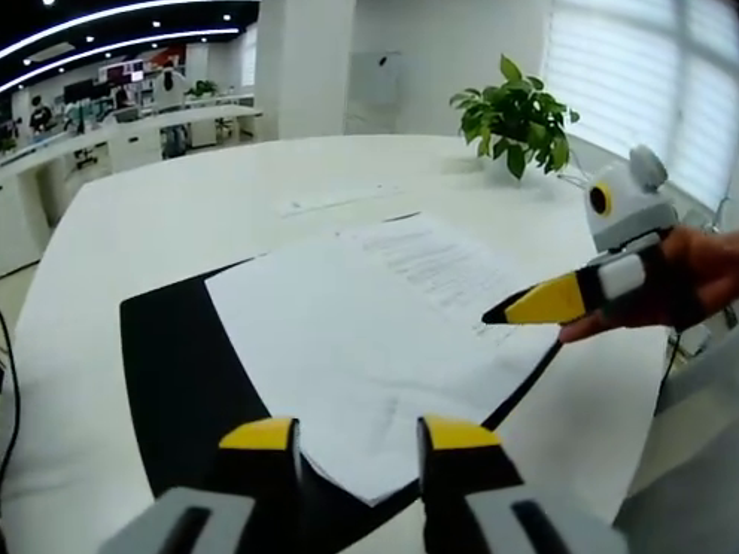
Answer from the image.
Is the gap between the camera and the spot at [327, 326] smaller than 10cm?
no
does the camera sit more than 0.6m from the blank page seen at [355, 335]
no
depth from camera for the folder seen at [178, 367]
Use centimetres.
It's about 23.1cm away.
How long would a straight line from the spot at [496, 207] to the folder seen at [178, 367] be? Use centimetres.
They're about 64.6cm apart.
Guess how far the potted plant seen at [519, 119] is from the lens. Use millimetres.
Its depth is about 742mm.
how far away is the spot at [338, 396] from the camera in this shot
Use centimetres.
Looks like 23.1cm.
